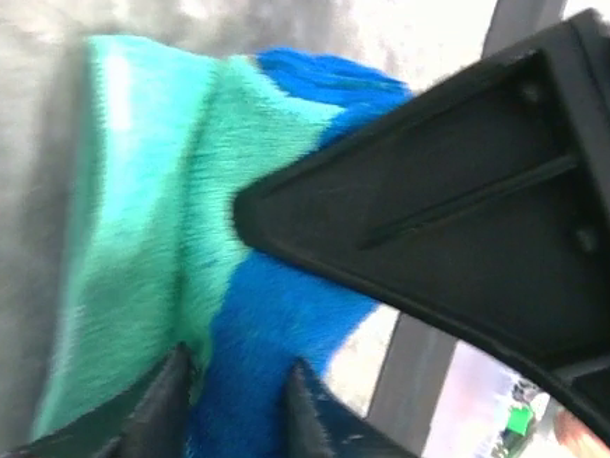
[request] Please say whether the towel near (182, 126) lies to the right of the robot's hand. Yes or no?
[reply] no
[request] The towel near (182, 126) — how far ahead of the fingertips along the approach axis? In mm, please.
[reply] 31 millimeters along the approach axis.
